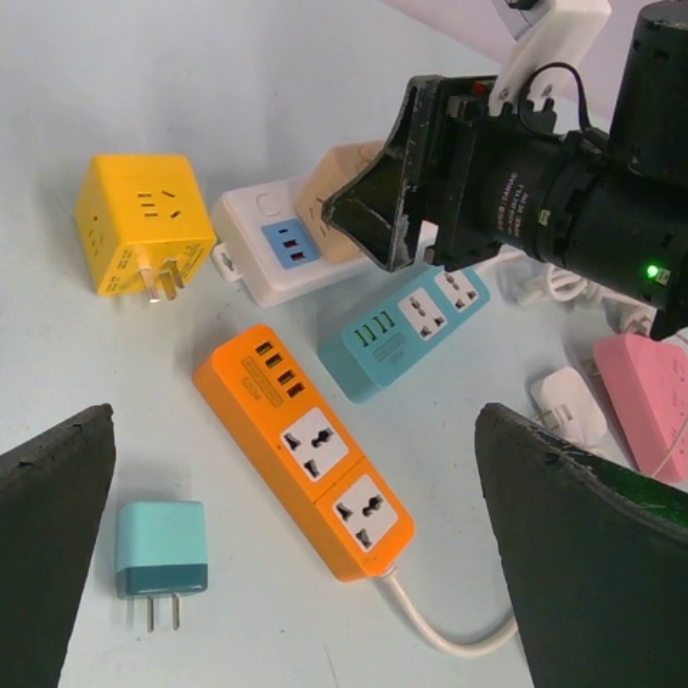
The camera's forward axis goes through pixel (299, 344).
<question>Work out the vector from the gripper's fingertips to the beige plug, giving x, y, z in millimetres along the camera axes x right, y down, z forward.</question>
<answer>(32, -136, 237)</answer>
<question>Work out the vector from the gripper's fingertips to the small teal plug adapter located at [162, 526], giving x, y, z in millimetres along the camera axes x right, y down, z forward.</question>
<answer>(-66, 71, 154)</answer>
